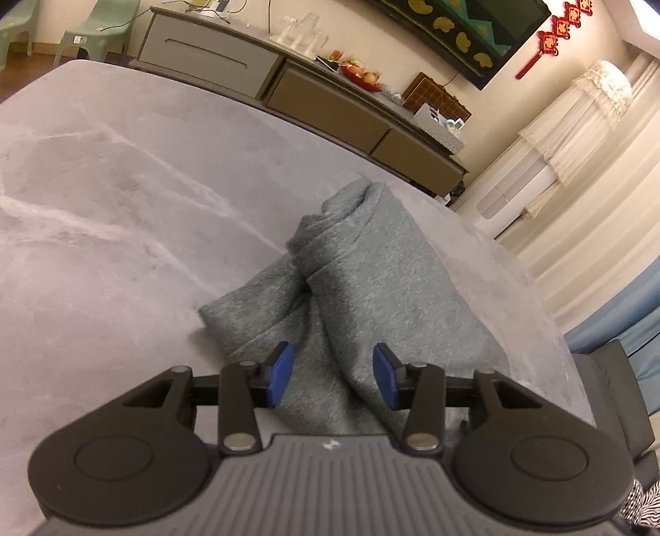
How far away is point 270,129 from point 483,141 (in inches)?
72.45

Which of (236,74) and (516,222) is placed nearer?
(236,74)

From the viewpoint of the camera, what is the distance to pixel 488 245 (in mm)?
652

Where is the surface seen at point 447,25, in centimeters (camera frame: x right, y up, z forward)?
(56.9, 125.8, 105.8)

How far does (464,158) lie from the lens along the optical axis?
1.813 metres

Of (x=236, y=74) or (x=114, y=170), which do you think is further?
(x=236, y=74)

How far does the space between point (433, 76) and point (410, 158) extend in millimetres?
563

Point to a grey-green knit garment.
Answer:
[371,264]

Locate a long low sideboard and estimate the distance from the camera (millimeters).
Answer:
(322, 103), 1170 millimeters

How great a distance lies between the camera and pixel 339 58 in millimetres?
1264

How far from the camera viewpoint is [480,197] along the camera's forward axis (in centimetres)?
171.5

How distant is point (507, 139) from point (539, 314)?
163.2 cm

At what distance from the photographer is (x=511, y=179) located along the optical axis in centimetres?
153.9

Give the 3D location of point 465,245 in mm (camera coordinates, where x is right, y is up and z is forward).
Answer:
(249, 49, 539)

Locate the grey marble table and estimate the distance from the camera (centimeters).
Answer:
(103, 205), 16.7 centimeters

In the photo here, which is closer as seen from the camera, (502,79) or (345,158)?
(345,158)

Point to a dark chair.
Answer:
(610, 396)

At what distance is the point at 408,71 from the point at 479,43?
0.456 metres

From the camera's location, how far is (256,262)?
0.225 metres

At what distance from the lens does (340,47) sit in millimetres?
1230

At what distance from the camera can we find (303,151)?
1.291 feet
